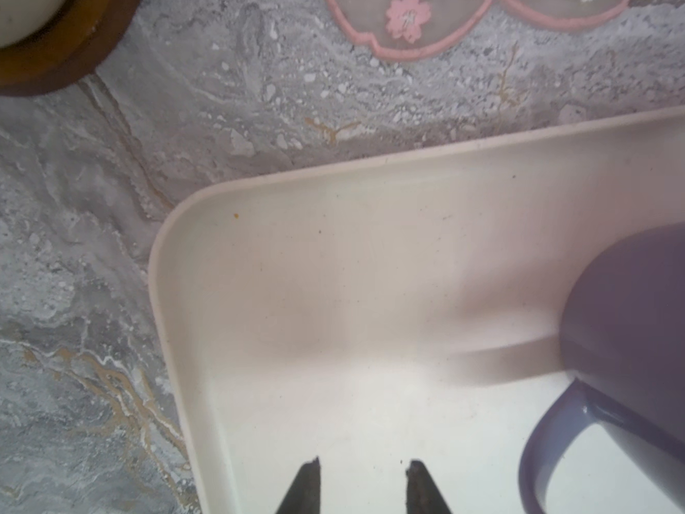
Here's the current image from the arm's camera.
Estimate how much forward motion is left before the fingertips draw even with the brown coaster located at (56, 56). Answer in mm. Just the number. 78
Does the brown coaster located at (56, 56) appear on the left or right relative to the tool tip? left
